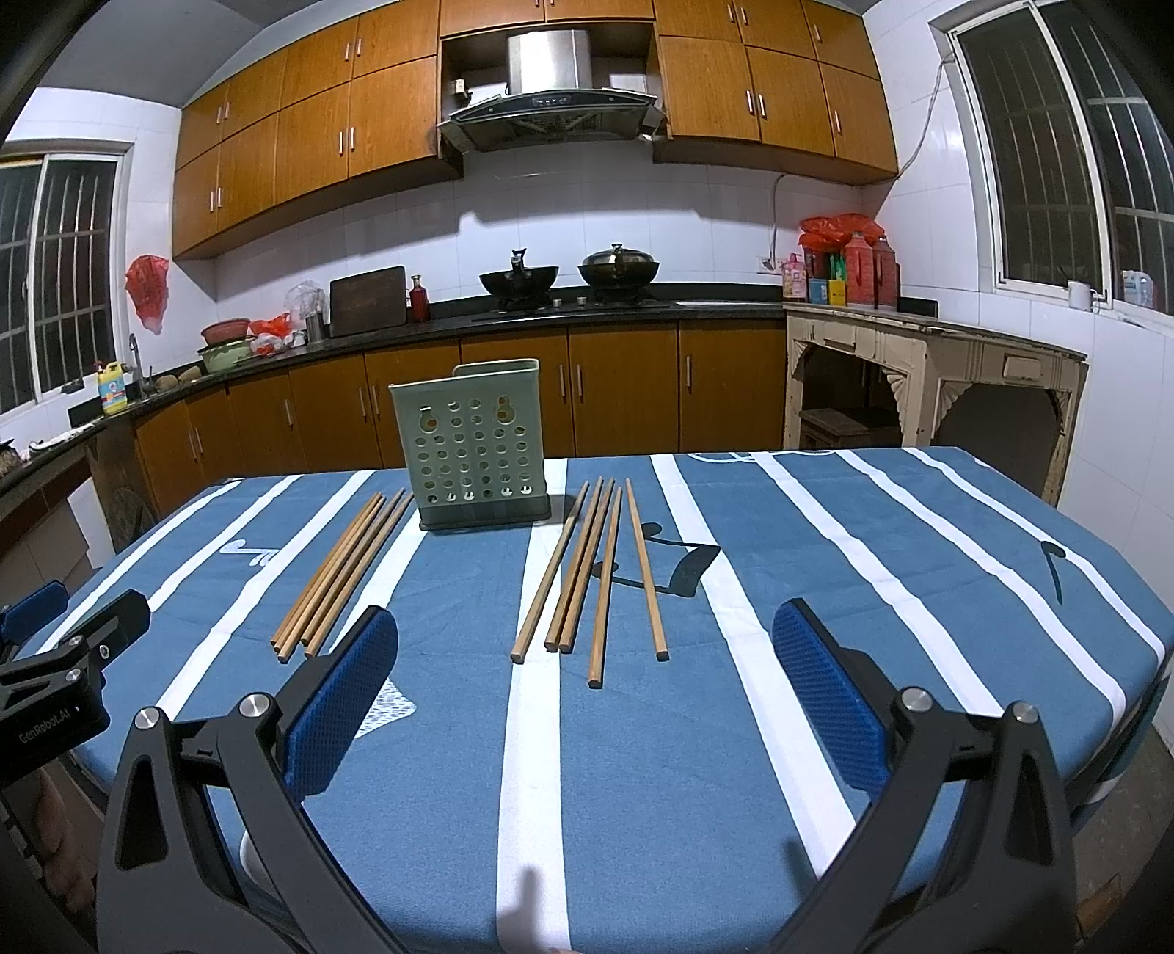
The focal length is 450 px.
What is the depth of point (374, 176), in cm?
145.9
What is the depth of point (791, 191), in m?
1.744
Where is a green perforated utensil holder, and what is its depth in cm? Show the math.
Location: (475, 448)
Opposite edges: (403, 450), (542, 439)
Size in the image = √((542 − 403)² + (450 − 439)²) = 139 px
Real size ≈ 12.8 cm
Distance from the camera = focal length × real size ÷ size in the image = 450 × 12.8 ÷ 139 = 41.4 cm
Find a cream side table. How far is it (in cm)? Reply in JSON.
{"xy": [932, 368], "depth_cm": 72.1}
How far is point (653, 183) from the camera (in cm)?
176.0
